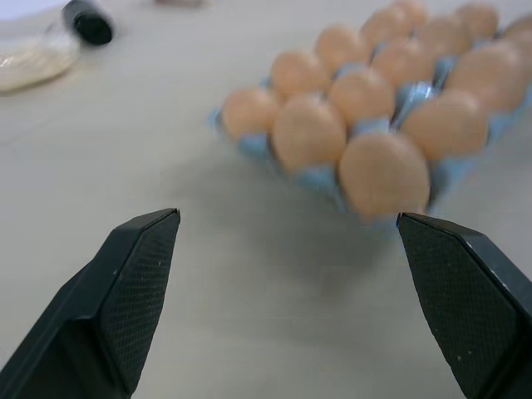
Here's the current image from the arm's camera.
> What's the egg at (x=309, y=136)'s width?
38 millimeters.
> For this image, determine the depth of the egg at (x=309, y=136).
163 millimeters.
